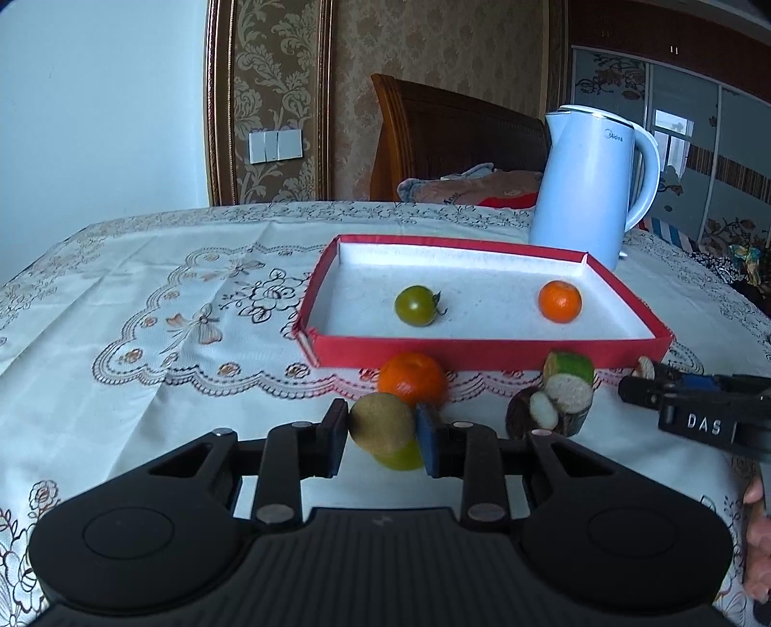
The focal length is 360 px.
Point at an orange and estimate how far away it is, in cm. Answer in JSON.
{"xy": [412, 379], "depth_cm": 21.2}
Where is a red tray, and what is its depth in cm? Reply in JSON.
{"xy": [482, 352], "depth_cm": 24.8}
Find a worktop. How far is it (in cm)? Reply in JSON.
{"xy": [145, 338], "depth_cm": 27.7}
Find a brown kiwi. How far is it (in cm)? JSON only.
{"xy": [378, 429], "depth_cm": 14.0}
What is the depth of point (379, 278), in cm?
38.6
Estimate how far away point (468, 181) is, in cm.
126.8
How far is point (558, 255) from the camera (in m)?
0.41
